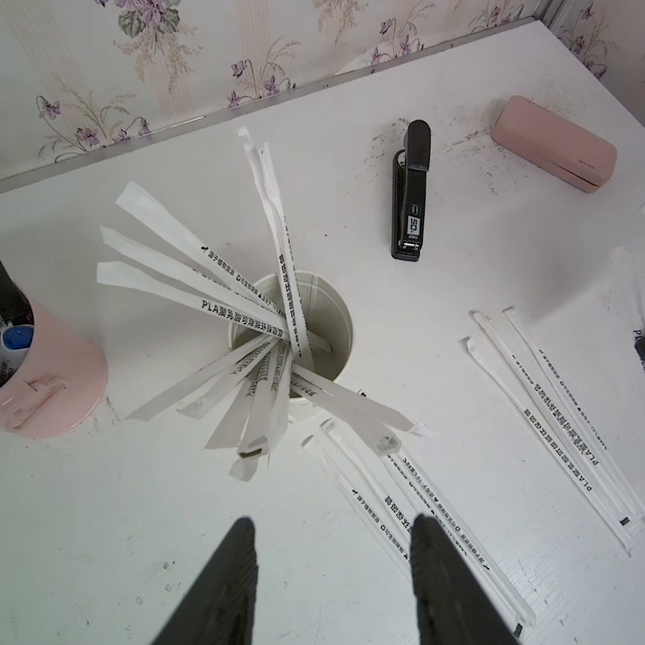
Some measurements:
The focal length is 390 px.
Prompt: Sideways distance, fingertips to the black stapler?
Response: right: 75 millimetres

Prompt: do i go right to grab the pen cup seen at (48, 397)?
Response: no

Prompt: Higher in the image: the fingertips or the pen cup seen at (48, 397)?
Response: the pen cup seen at (48, 397)

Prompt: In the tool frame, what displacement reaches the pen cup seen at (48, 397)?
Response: left: 214 millimetres, down: 88 millimetres, forward: 165 millimetres

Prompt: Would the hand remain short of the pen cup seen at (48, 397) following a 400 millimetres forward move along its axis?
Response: no

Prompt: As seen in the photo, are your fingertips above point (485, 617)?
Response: yes

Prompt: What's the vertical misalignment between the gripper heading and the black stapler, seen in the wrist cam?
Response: up: 25 millimetres

